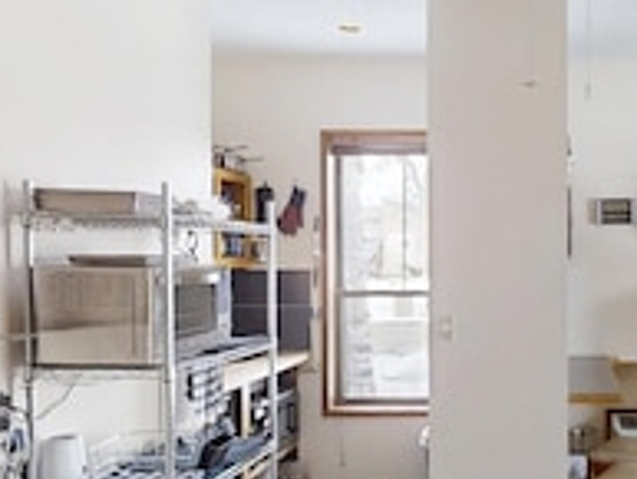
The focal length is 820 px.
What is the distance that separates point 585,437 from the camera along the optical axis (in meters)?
4.77

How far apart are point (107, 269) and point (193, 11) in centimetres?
158

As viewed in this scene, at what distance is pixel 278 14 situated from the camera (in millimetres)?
4441

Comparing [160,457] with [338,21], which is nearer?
[160,457]

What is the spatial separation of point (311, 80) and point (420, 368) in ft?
6.34

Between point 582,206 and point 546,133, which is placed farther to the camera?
point 582,206

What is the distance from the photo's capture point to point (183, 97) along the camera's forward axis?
12.8 ft

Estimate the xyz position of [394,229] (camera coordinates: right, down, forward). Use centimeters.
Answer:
(52, -6, 540)

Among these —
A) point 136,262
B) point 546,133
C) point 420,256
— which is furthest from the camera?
point 420,256

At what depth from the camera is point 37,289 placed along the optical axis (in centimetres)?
287

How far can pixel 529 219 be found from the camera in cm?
349

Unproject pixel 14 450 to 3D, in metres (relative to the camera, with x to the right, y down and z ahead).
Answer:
(-0.84, 0.64, 2.86)

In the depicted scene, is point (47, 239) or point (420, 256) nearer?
point (47, 239)

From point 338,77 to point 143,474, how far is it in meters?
3.05

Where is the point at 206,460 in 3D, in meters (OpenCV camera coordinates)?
(-0.36, 0.82, 3.29)

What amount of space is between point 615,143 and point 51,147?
3.31 meters

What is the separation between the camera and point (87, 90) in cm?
325

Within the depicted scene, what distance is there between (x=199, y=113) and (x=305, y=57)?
59.3 inches

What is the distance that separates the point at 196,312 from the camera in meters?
3.17

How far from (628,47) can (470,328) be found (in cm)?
221

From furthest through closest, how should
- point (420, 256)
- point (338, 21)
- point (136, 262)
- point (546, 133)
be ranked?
point (420, 256) → point (338, 21) → point (546, 133) → point (136, 262)

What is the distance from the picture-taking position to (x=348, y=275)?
5.47 meters

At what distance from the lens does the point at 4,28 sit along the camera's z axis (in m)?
2.84
